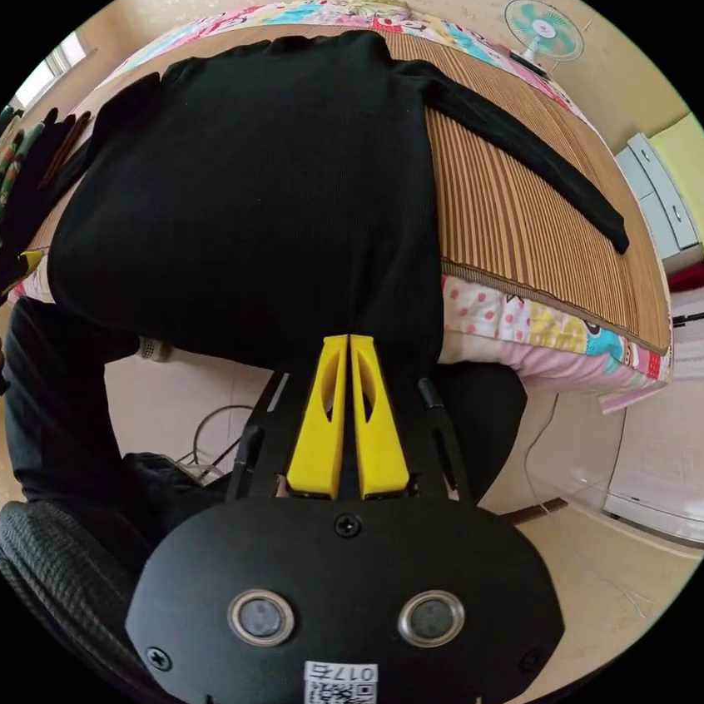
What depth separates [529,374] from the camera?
0.252 m

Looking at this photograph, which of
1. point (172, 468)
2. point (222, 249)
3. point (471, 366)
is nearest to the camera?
point (222, 249)

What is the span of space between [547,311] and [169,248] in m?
0.396

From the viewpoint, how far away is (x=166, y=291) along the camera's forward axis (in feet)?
0.567

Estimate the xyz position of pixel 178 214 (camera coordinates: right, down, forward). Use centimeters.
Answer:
(-16.7, -13.2, 16.4)

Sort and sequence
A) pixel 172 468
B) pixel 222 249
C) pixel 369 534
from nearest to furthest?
pixel 369 534
pixel 222 249
pixel 172 468

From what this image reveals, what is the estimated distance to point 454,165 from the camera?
0.674 ft

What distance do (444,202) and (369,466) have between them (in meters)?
0.245

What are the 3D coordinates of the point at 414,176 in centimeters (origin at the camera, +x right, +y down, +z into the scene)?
(6.1, -16.7, 18.1)

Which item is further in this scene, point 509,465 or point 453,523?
point 509,465

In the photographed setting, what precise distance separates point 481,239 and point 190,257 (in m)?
0.276

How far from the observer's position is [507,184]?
0.706ft

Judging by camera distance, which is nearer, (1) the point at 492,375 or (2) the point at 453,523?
(2) the point at 453,523

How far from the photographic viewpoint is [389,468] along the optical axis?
6.3 centimetres

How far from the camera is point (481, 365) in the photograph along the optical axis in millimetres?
227

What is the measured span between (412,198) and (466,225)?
64 mm

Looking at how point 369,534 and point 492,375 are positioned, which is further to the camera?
point 492,375

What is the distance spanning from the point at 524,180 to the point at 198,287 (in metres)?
0.425

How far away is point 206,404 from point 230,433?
0.159 metres

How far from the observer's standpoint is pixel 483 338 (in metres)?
0.209

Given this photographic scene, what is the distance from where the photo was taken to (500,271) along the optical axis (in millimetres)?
201

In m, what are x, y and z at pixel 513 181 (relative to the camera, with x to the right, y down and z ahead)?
(0.219, -0.226, 0.219)

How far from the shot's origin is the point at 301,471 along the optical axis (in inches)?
2.44
